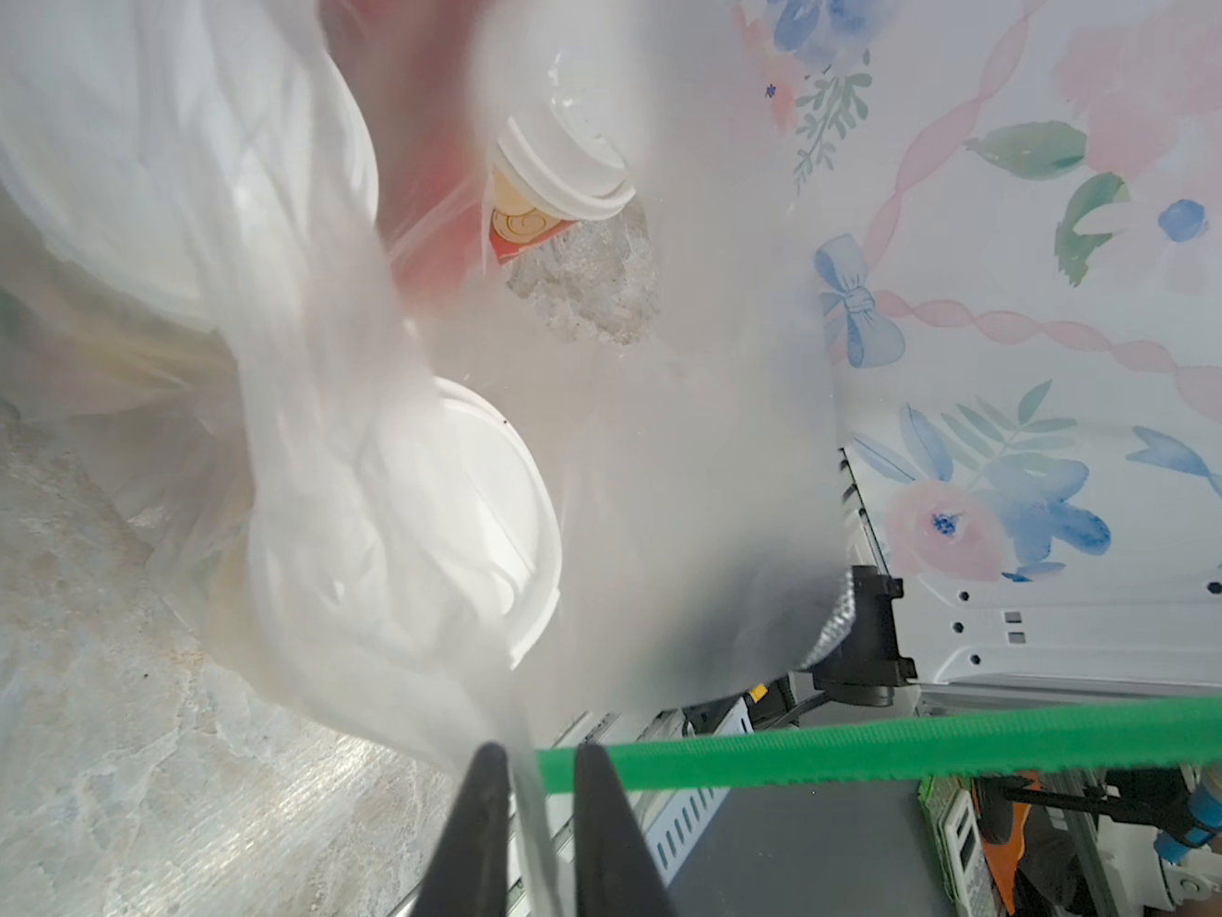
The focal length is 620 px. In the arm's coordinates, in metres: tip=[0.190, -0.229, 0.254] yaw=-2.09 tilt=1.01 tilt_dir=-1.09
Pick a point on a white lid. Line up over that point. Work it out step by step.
White lid: at (560, 161)
Going straight down, the gripper lands at: (420, 736)
Offset right in the image ≈ 0.060 m
Offset up in the image ≈ 0.178 m
Image right, in the arm's axes = (cos(yaw), sin(yaw)) = (cos(-2.09), sin(-2.09)) = (-0.496, -0.868)
Image up, in the arm's axes = (-sin(yaw), cos(yaw)) = (0.868, -0.496)
Move = offset right × image right + offset up × image up = 0.060 × (-0.496, -0.868) + 0.178 × (0.868, -0.496) = (0.125, -0.140) m
Goal = tip + move = (0.190, -0.229) + (0.125, -0.140) = (0.315, -0.369) m
Length of the move = √(0.125² + (-0.140)²) = 0.188 m
Already lined up (within 0.02 m)? 0.188 ≥ 0.02, so no
